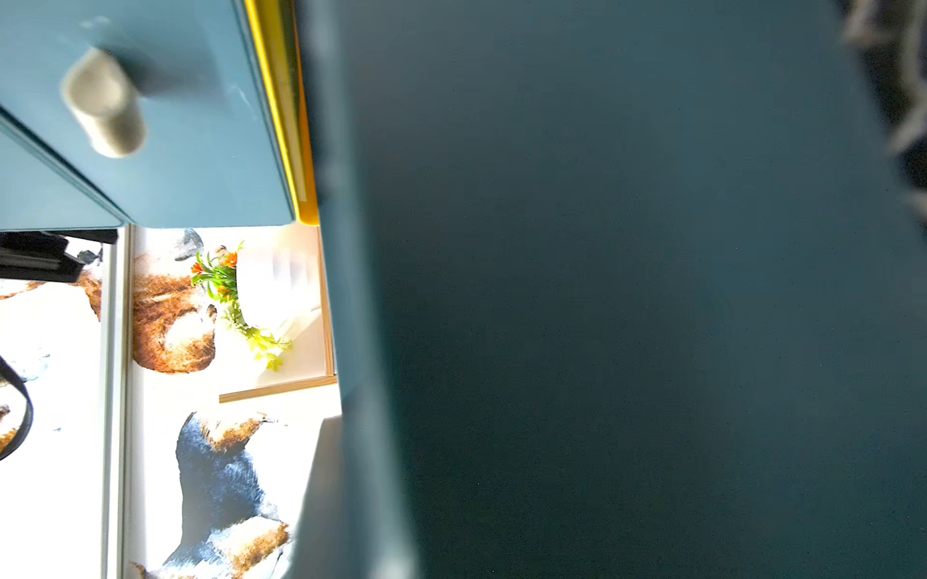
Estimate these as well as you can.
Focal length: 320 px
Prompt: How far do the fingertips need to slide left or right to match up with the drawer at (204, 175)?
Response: 100 mm to the left

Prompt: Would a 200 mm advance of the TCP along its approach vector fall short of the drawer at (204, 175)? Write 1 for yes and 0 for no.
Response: 0

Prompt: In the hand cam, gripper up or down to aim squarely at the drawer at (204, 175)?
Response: Up

